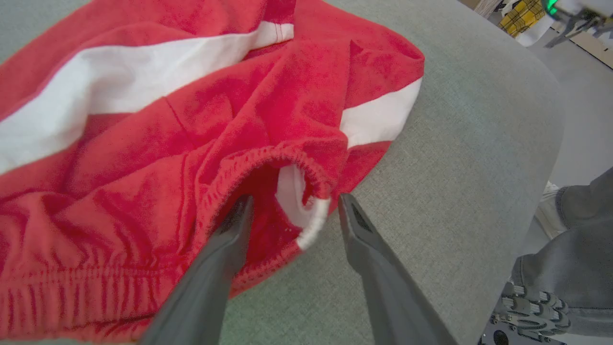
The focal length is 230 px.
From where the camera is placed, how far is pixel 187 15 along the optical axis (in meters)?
0.135

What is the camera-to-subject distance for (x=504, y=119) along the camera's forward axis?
0.698 ft

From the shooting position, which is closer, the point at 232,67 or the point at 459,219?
the point at 232,67

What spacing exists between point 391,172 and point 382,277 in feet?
0.351

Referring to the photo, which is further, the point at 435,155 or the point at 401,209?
the point at 435,155

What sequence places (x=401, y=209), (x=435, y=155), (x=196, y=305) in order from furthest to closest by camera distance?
1. (x=435, y=155)
2. (x=401, y=209)
3. (x=196, y=305)

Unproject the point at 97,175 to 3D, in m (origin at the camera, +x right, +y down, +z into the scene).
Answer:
(-0.094, -0.003, 0.103)

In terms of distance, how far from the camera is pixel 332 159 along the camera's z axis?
0.126m

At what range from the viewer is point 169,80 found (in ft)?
0.404

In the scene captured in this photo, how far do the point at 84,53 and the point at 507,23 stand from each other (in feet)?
5.284

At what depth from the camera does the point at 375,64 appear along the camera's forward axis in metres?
0.169

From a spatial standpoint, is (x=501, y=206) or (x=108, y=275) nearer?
(x=108, y=275)

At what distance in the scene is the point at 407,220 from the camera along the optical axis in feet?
0.490

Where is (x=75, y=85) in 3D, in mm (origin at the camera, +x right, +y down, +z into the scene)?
(-105, -44, 101)

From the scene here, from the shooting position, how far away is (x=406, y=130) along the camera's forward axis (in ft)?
0.601

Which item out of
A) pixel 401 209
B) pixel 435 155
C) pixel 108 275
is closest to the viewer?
pixel 108 275

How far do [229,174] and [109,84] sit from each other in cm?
7.9

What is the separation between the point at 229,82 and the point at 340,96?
65 millimetres

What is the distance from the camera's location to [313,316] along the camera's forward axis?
0.115m

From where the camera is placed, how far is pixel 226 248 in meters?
0.076

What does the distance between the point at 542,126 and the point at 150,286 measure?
0.342 m

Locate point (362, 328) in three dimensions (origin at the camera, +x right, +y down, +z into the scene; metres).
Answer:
(0.029, 0.074, 0.116)

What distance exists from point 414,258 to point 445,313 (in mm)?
32
